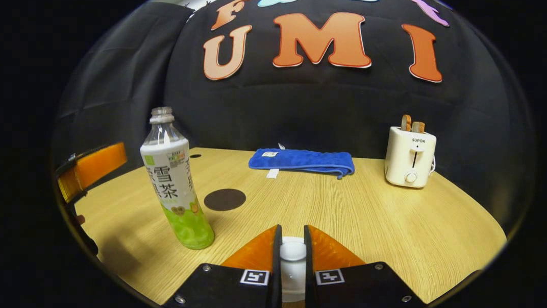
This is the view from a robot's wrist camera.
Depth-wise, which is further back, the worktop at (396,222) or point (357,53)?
Of the worktop at (396,222) and point (357,53), the camera is farther from point (357,53).

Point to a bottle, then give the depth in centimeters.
(172,182), 15 cm

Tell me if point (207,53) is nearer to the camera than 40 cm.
No

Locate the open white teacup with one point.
I can't see the open white teacup here.

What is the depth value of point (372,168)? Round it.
The photo places point (372,168) at a depth of 47 cm.

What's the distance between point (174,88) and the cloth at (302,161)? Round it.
As the crow flies, point (174,88) to the cloth at (302,161) is 83 cm.

